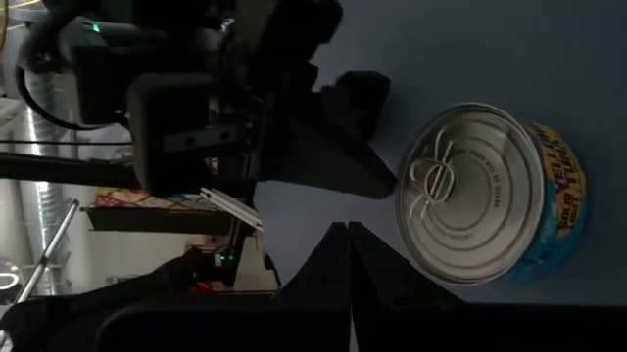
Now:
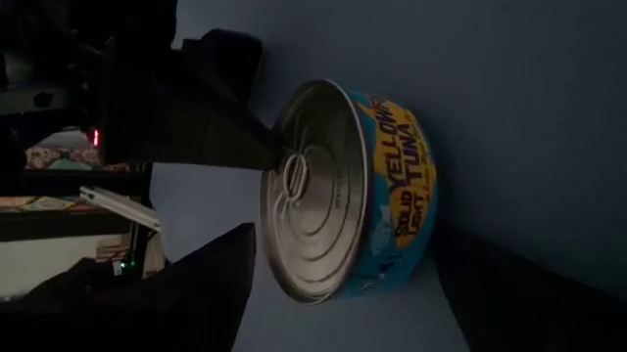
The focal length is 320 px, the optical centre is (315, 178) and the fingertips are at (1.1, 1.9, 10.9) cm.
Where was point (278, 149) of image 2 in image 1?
[412, 161]
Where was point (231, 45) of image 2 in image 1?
[363, 85]
